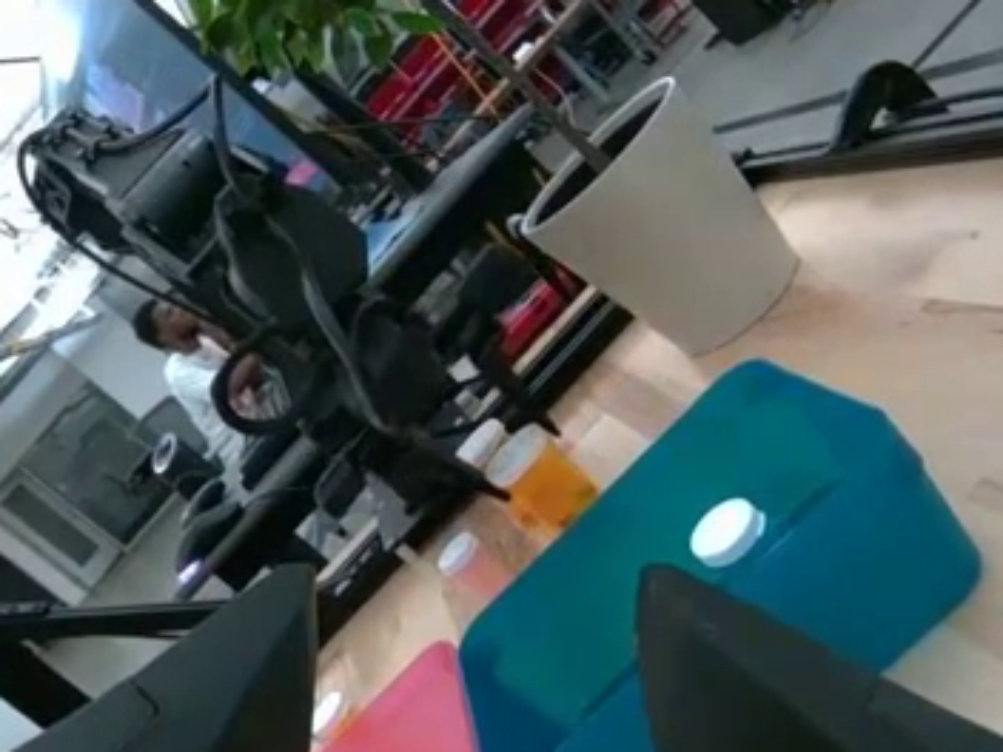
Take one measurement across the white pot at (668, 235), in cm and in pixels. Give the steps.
Real span ~ 10.8 cm
Edges: (607, 296), (733, 169)
Span in pixels = sqrt((733 - 607)**2 + (296 - 169)**2) = 179 px
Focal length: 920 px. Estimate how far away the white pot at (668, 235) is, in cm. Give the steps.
Distance = focal length * real span / span in pixels = 920 * 10.8 / 179 = 55.5 cm
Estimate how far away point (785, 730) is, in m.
0.069
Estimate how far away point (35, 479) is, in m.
4.292
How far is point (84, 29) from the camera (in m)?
1.154
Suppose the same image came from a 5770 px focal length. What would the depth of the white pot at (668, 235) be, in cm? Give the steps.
Distance = focal length * real span / span in pixels = 5770 * 10.8 / 179 = 348.1 cm
